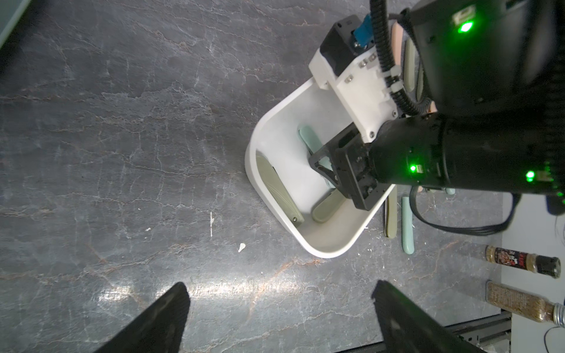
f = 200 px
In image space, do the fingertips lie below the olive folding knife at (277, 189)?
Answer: yes
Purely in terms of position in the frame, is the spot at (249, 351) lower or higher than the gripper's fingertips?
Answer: lower
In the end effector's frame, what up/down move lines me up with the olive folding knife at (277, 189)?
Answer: 0.027 meters down
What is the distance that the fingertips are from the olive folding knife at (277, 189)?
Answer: around 0.141 meters
